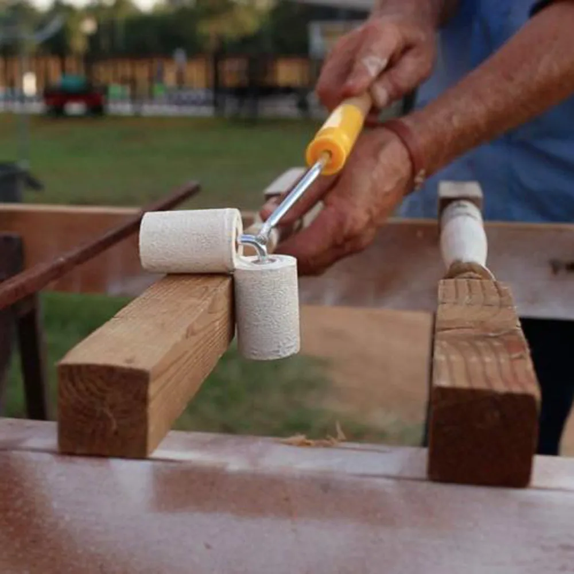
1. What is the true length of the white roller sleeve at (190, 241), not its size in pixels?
Estimated 8 cm.
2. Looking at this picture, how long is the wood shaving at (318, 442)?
Around 4 cm long.
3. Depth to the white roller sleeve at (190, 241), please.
117 cm, roughly.
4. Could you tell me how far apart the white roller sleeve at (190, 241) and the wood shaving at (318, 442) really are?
About 22 cm.
